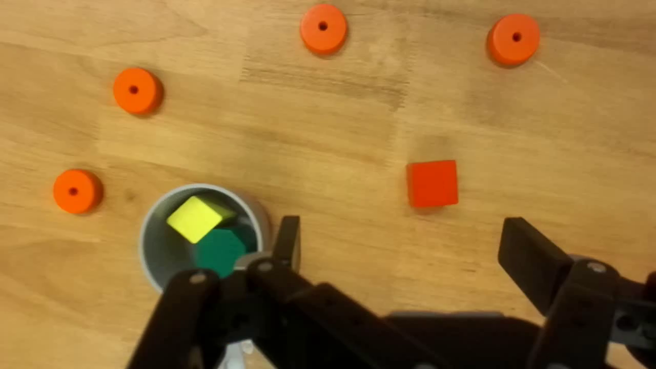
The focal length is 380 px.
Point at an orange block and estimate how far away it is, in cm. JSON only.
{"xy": [433, 184], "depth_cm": 27.6}
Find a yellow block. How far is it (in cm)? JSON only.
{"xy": [194, 220], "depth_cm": 27.4}
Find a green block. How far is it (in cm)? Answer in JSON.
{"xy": [220, 251], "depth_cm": 27.2}
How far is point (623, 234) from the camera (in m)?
0.299
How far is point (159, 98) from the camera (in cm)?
30.7
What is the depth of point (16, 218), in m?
0.323
